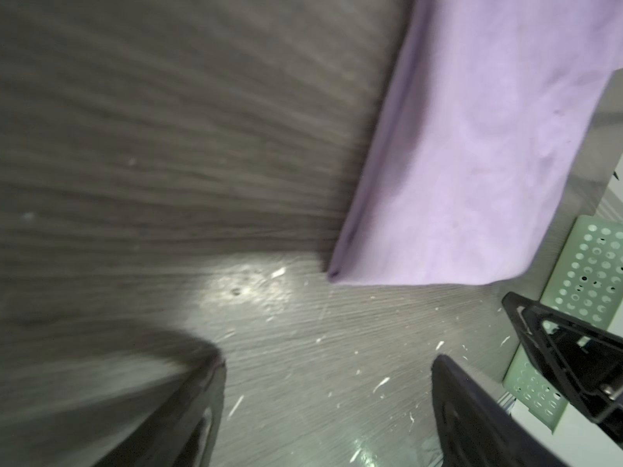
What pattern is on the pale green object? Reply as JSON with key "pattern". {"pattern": "round holes"}
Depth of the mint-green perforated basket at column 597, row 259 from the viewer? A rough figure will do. 0.37 metres or so.
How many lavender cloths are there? There is one lavender cloth.
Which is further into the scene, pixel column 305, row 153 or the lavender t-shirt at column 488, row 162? Probably the lavender t-shirt at column 488, row 162.
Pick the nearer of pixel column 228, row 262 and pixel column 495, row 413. Closer: pixel column 495, row 413
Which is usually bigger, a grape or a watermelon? A watermelon is usually much bigger than a grape.
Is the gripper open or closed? The gripper is open.
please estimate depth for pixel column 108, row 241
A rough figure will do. Maybe 0.07 metres.
